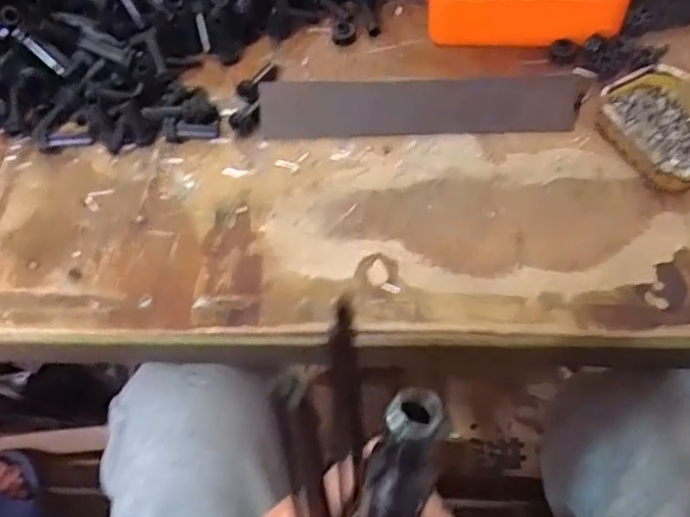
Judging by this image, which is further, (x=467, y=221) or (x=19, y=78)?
(x=19, y=78)

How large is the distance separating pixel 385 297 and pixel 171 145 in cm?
19.9

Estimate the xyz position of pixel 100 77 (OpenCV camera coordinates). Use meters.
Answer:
(-0.182, -0.135, 0.484)

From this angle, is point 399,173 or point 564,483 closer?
point 399,173

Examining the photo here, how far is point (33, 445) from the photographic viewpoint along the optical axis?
0.919 metres

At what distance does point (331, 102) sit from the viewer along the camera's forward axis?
1.502ft

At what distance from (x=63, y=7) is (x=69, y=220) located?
0.180 metres

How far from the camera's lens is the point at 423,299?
393 mm

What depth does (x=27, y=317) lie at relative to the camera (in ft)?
1.347

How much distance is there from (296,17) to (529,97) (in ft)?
0.655

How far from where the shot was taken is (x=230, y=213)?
0.438m

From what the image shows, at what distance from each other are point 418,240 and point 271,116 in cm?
14.2

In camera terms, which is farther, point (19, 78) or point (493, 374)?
point (493, 374)

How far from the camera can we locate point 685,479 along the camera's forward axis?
15.10 inches

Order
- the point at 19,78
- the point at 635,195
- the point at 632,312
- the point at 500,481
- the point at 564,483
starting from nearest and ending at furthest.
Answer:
the point at 632,312 < the point at 635,195 < the point at 19,78 < the point at 564,483 < the point at 500,481

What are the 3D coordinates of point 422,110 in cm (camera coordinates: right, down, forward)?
(5.5, -10.4, 45.2)

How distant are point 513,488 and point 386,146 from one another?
725 millimetres

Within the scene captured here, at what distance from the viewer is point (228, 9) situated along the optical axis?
1.624 feet

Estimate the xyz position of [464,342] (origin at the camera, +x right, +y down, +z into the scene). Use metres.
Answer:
(0.070, 0.050, 0.379)

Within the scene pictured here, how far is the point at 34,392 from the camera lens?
38.40 inches

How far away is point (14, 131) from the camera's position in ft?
1.569

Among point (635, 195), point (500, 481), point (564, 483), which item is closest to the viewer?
point (635, 195)
